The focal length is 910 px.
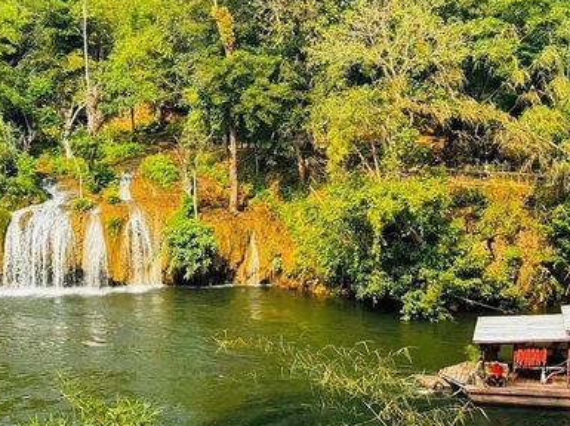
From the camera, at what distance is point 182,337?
3074 cm

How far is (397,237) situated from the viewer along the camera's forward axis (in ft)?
114

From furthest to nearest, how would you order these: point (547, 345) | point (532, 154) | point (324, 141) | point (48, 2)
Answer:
point (48, 2), point (324, 141), point (532, 154), point (547, 345)

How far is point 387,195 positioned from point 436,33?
7860 millimetres

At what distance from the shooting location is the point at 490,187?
123 feet

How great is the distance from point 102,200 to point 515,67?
19673 millimetres

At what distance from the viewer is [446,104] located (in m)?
36.0

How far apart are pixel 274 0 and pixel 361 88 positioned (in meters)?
8.16

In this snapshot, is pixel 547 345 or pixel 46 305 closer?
pixel 547 345

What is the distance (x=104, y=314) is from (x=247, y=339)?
6505mm

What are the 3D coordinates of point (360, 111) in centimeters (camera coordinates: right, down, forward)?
(294, -394, 3541)

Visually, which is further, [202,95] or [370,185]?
[202,95]

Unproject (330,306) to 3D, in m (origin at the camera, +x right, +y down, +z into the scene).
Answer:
(1.82, 3.73, 35.84)

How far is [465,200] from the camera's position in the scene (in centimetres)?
3670

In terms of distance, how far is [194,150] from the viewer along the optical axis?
4742 centimetres

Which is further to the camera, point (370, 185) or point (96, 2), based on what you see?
point (96, 2)

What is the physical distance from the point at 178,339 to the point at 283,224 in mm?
11570

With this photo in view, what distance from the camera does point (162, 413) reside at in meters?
23.7

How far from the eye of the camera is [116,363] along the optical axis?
91.6ft

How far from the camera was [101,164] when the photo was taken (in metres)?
45.7

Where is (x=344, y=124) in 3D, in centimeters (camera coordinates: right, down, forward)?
(235, -349, 3609)

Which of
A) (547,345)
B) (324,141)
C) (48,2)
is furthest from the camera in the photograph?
(48,2)

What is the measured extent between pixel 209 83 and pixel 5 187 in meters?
11.1
